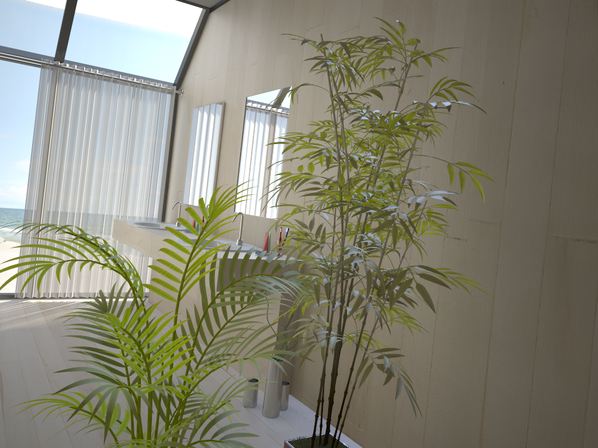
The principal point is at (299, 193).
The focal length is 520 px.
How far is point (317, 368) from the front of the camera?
278 cm

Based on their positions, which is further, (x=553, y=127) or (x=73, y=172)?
(x=73, y=172)

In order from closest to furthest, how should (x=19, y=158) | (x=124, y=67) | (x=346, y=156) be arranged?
(x=346, y=156) < (x=19, y=158) < (x=124, y=67)

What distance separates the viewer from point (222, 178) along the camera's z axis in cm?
408

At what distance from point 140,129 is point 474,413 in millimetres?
3968

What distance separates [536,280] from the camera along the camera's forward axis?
5.83ft

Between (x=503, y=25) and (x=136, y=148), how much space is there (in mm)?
3763

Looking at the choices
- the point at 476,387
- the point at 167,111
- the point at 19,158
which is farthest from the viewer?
the point at 19,158

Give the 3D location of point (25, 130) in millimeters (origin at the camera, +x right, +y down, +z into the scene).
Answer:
(-7139, -1640, 13518)

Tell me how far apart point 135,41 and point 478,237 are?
14247mm

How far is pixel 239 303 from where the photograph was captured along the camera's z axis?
1406 mm

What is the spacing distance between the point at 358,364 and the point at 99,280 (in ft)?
10.3

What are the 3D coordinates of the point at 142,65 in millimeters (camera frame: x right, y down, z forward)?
(-4408, -3602, 14534)

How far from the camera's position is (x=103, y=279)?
4790 millimetres

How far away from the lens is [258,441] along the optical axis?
237cm

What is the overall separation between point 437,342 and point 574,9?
1339 millimetres

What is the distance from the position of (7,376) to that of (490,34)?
2.94 metres

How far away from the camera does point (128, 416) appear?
1273 mm

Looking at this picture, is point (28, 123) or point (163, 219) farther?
point (28, 123)

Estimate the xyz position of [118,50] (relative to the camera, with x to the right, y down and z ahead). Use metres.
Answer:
(-5.00, -3.96, 14.34)

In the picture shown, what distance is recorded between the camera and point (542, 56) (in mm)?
1840

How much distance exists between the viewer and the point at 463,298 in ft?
6.64

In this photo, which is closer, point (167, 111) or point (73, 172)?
point (73, 172)
